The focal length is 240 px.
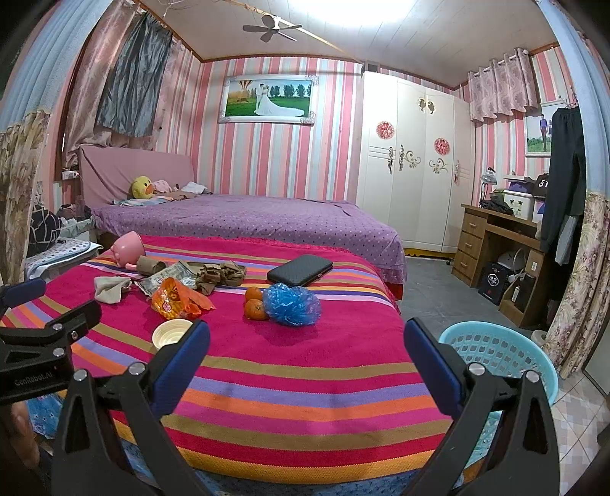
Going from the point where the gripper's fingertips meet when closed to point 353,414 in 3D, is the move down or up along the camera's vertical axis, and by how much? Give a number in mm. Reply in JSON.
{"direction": "down", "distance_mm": 125}

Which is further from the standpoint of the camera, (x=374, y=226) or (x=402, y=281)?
(x=374, y=226)

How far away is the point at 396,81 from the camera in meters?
2.108

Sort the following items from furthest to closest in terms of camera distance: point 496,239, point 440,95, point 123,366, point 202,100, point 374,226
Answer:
point 202,100 → point 440,95 → point 496,239 → point 374,226 → point 123,366

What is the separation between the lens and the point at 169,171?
237.9 cm

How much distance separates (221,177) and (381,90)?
2374mm

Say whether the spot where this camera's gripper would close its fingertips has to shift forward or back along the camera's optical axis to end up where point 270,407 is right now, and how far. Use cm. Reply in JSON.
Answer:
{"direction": "forward", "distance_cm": 6.1}

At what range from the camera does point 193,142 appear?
2.871m

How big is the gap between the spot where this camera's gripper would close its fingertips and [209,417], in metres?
0.154

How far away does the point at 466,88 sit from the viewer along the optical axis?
219.7cm

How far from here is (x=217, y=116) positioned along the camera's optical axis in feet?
9.084

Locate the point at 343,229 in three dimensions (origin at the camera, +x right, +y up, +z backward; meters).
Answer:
(0.193, 0.110, -1.205)

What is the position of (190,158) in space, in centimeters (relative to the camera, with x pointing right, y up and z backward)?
(-167.4, 132.0, -291.7)

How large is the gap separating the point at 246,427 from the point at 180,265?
36.9 centimetres

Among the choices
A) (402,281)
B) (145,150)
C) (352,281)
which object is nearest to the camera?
(352,281)

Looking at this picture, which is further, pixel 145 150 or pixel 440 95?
pixel 440 95

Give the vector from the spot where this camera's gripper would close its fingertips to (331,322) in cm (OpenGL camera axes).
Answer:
(3.7, -7.1, -21.1)

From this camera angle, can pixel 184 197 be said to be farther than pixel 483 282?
Yes

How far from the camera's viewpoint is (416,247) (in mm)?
2623

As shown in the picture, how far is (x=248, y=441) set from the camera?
149mm

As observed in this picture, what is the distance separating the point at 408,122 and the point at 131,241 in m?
2.813

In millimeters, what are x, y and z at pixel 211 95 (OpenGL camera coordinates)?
(-1364, 2240, -2664)

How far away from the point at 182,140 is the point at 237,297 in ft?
10.636

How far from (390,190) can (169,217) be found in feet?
7.204

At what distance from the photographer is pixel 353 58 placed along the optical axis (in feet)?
7.189

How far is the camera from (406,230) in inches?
101.39

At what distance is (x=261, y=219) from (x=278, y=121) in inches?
86.07
